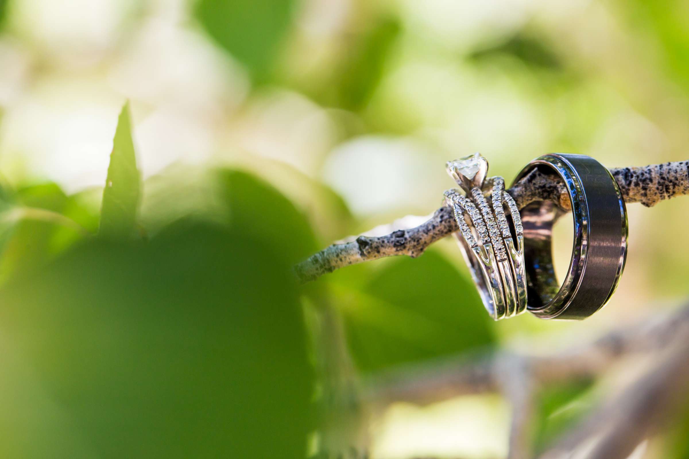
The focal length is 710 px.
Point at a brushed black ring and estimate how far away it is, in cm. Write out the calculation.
Location: (586, 244)
Edge pixels: (568, 318), (582, 155)
Size in pixels = sqrt((582 - 568)**2 + (318 - 155)**2) = 164 px
Real size ~ 2.1 cm
Distance from the camera = focal length * real size / size in pixels = 710 * 2.1 / 164 = 9.1 cm
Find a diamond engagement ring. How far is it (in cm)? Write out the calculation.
Location: (488, 237)
Edge pixels: (466, 157), (510, 316)
Size in pixels = sqrt((510 - 466)**2 + (316 - 157)**2) = 165 px
Real size ~ 2.3 cm
Distance from the camera = focal length * real size / size in pixels = 710 * 2.3 / 165 = 9.9 cm
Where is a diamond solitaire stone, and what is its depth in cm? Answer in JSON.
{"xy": [468, 171], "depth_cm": 9.8}
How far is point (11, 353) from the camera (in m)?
0.065
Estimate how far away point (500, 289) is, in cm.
9.9
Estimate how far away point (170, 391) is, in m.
0.066
